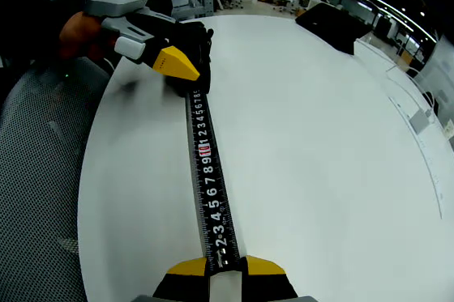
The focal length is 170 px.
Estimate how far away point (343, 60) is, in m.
0.255
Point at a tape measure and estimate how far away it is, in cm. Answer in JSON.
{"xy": [214, 217], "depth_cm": 11.7}
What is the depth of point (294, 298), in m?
0.052
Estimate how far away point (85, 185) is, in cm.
14.8
